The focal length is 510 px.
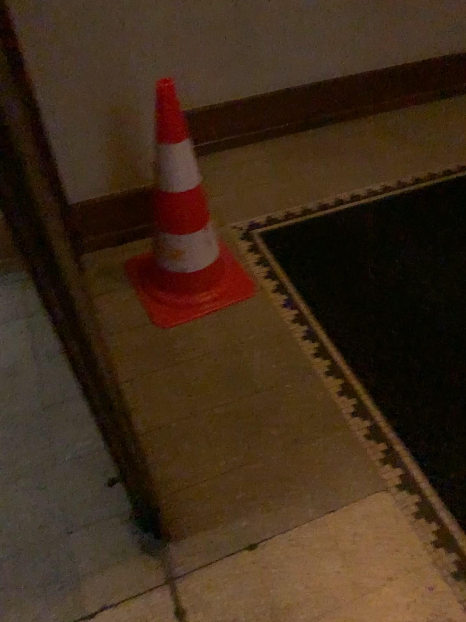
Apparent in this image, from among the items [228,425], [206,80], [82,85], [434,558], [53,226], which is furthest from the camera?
[206,80]

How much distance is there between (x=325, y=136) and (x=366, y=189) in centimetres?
47

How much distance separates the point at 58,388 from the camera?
161 cm

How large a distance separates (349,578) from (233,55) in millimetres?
2045

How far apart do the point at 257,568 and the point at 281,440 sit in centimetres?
35

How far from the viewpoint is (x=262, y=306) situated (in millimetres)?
1842

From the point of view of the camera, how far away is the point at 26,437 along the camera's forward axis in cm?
150

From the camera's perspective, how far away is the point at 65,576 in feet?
4.10

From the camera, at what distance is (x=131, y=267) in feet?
6.50

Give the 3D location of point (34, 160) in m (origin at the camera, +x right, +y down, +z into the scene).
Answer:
(-0.19, -0.14, 0.50)

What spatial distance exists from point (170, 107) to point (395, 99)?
68.3 inches

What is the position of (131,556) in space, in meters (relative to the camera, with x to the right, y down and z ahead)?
(-0.25, 0.63, 1.28)

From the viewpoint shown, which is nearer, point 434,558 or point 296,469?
point 434,558

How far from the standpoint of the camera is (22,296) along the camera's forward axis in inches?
74.1

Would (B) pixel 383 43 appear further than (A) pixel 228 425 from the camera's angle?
Yes

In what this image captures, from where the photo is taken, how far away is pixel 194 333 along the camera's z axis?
176cm

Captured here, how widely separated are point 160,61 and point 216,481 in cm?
146

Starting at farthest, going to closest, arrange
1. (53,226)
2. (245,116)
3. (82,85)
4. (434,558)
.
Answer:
(245,116)
(82,85)
(434,558)
(53,226)

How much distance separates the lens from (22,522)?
1341mm

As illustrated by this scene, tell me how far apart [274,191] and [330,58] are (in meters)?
0.74

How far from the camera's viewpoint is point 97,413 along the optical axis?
82 centimetres

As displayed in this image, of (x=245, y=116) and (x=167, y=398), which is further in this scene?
(x=245, y=116)

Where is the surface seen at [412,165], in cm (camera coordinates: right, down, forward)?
(86, -66, 243)
